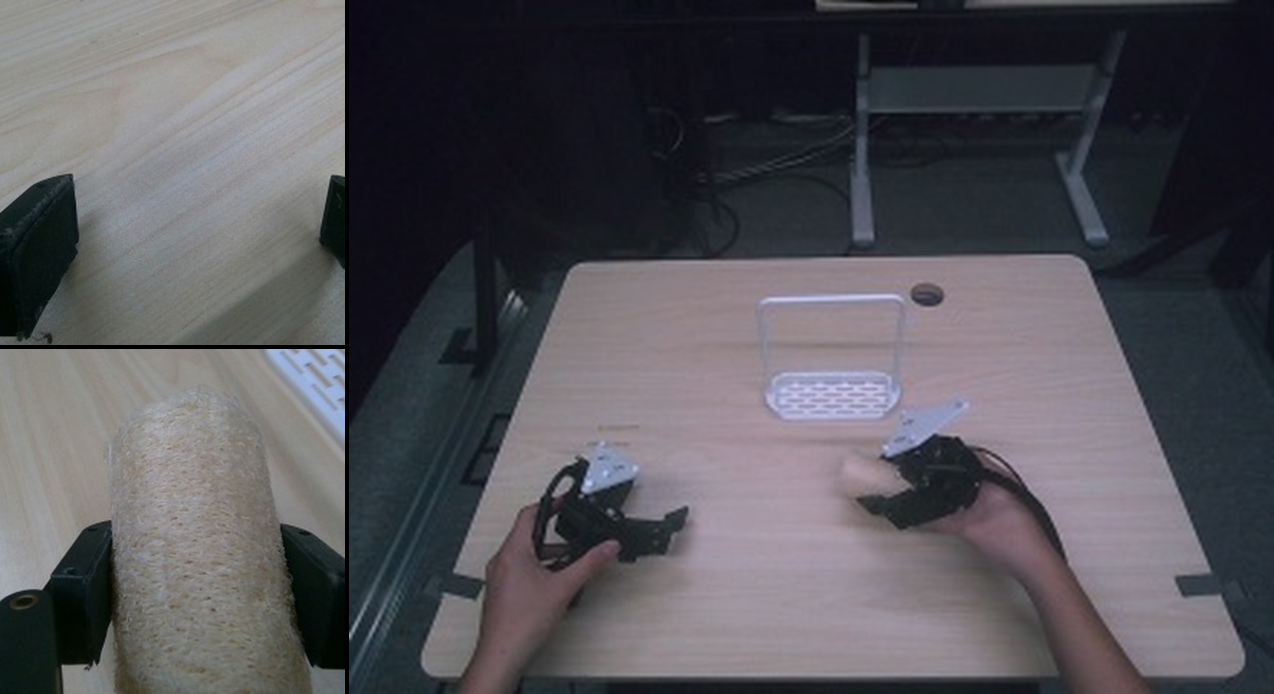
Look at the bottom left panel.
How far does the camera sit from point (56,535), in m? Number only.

0.139

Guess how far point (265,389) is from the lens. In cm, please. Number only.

18.3

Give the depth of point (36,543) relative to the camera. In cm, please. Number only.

13.7

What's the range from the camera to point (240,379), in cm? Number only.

18.6

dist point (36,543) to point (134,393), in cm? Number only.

10.1

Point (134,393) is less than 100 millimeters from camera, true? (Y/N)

N.

